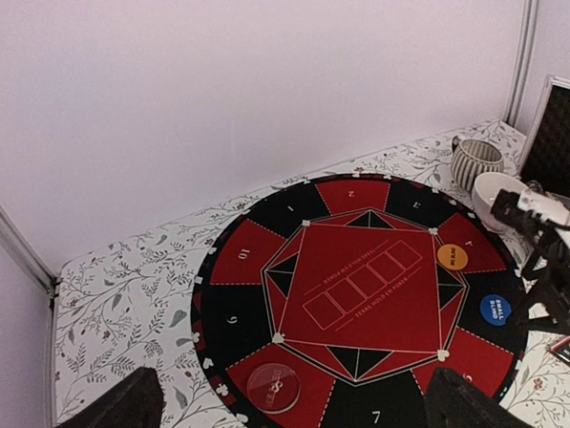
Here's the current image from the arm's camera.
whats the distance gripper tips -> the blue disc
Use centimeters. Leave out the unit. 39.2
